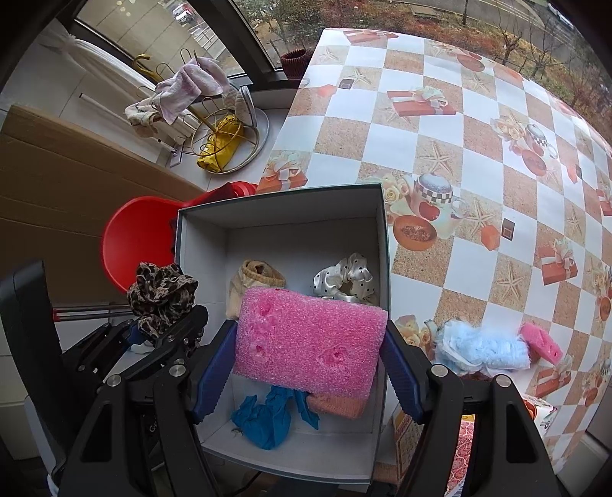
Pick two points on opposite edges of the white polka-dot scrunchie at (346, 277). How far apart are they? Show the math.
Physical span ≈ 5.8 cm
Edge pixels: (318, 272), (373, 280)
Span in the image = √((373 - 318)² + (280 - 272)²) = 56 px
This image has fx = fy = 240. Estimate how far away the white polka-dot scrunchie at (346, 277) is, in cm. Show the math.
Depth = focal length × physical span / span in the image = 240 × 5.8 / 56 = 24.9 cm
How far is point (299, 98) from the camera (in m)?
0.308
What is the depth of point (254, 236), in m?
0.304
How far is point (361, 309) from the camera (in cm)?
10.5
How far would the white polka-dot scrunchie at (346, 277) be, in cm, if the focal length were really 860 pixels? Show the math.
Depth = focal length × physical span / span in the image = 860 × 5.8 / 56 = 89.1 cm
